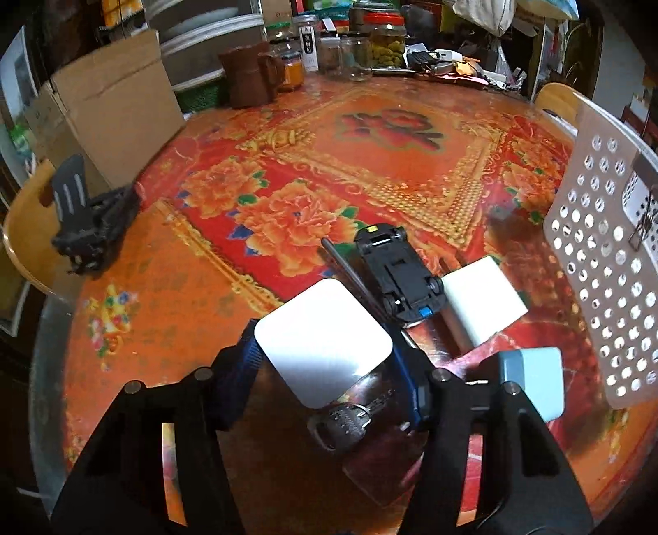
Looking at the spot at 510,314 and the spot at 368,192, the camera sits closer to the spot at 510,314.
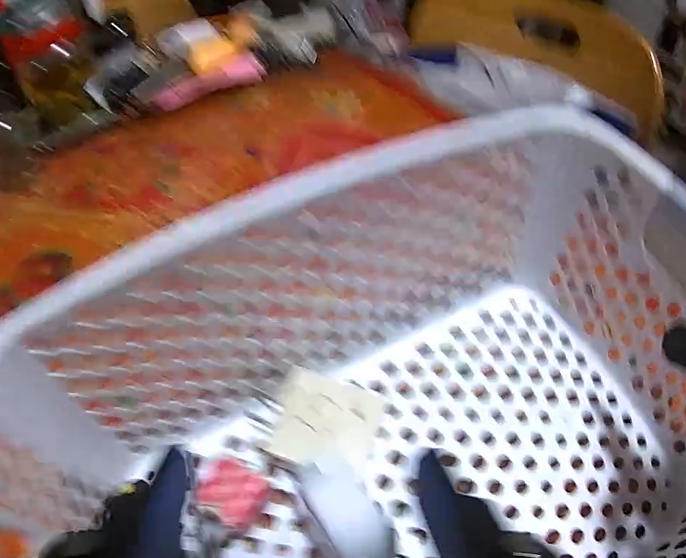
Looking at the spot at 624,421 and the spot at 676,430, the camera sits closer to the spot at 676,430.
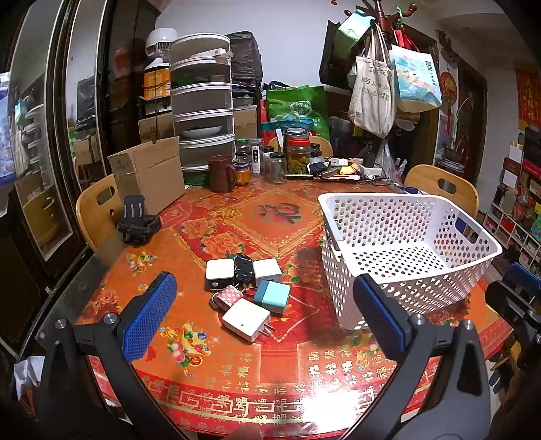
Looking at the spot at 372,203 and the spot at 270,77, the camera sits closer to the spot at 372,203.
